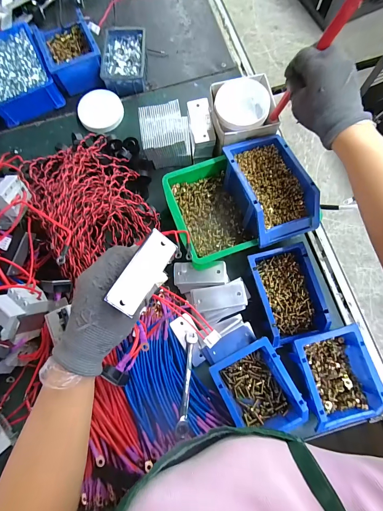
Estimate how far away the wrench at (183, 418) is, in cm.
44.2
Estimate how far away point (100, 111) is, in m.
0.58
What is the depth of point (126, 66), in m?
0.59
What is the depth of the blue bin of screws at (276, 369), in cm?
42.4
